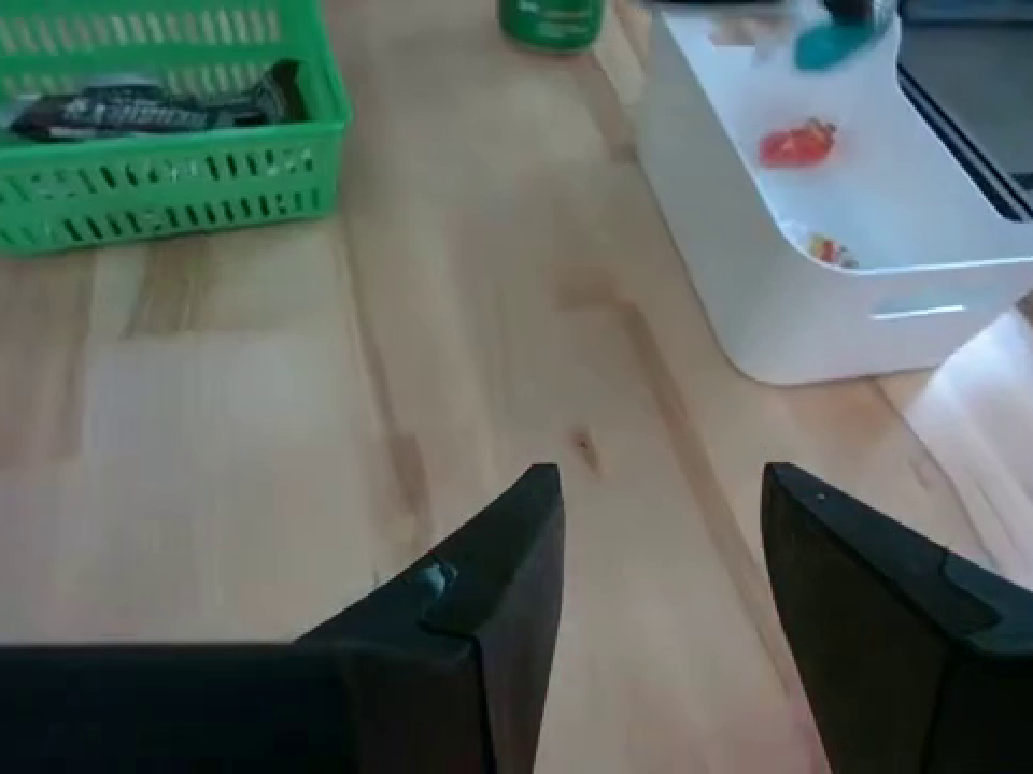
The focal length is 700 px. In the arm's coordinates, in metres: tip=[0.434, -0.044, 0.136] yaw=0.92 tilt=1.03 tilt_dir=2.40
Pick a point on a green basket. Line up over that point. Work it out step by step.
Green basket: at (46, 196)
Spot straight below the gripper: (580, 715)
Error right in the image ≈ -0.207 m
Error up in the image ≈ 0.158 m
Image right, in the arm's axes = (cos(yaw), sin(yaw)) = (cos(0.92), sin(0.92)) = (0.606, 0.796)
Image up, in the arm's axes = (-sin(yaw), cos(yaw)) = (-0.796, 0.606)
Move = error right * image right + error up * image up = -0.207 * (0.606, 0.796) + 0.158 * (-0.796, 0.606) = (-0.251, -0.069) m
Target = tip + move = (0.434, -0.044) + (-0.251, -0.069) = (0.183, -0.113) m
Length of the move = sqrt((-0.251)^2 + (-0.069)^2) = 0.260 m
Already lined up (within 0.02 m)? 0.260 >= 0.02, so no
